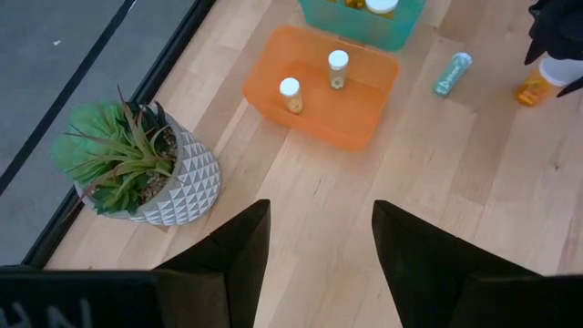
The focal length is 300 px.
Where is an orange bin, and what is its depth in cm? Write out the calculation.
Position in the image: (339, 117)
Opposite edges: (260, 59), (382, 108)
Size in the image = sqrt((382 - 260)^2 + (108 - 59)^2) = 131 px
Actual size ≈ 19.3 cm
Distance = focal length * actual size / size in the image = 300 * 19.3 / 131 = 44.2 cm
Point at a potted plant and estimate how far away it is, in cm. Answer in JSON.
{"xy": [142, 169], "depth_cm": 29.4}
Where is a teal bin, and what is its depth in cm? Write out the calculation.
Position in the image: (381, 32)
Opposite edges: (312, 25), (414, 25)
Size in the image = 414 - 312 = 102 px
Actual size ≈ 16.1 cm
Distance = focal length * actual size / size in the image = 300 * 16.1 / 102 = 47.4 cm
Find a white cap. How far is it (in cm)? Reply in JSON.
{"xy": [339, 56], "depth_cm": 39.7}
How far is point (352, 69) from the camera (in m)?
0.437
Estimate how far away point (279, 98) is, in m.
0.459
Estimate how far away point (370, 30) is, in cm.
43.9
